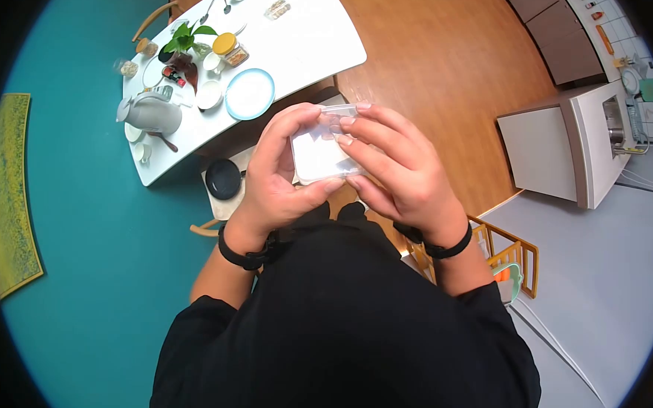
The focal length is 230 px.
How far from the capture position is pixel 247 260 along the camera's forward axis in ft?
0.946

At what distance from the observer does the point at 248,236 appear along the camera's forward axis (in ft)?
0.859

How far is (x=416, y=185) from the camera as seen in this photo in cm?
18.9

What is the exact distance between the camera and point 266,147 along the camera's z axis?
0.198 metres

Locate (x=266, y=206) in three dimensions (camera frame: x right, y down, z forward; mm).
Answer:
(-62, 3, 231)

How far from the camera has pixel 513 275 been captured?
0.615 metres

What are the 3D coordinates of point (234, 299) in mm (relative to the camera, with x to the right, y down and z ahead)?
(-147, 152, 321)

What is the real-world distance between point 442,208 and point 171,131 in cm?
104.3

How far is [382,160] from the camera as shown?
18.8 centimetres

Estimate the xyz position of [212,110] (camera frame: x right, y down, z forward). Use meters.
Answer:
(-0.455, -0.368, 0.773)

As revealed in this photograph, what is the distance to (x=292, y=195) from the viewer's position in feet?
0.713

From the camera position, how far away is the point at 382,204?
21.6 centimetres

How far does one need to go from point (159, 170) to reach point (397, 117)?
106.2 centimetres

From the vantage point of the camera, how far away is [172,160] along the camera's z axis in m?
0.832
